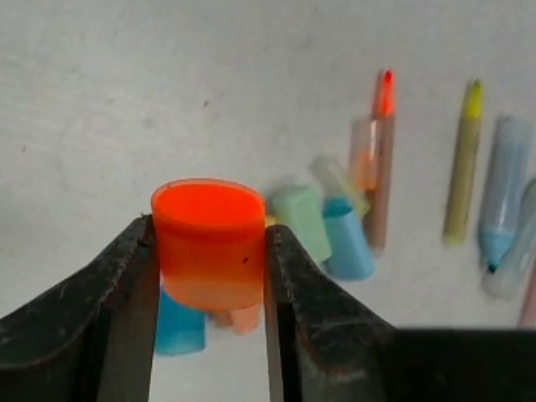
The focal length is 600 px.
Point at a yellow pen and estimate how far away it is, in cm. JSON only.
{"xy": [471, 113], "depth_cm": 37.4}
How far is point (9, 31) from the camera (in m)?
0.249
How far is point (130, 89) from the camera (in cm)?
27.4
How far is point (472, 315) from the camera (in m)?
0.390
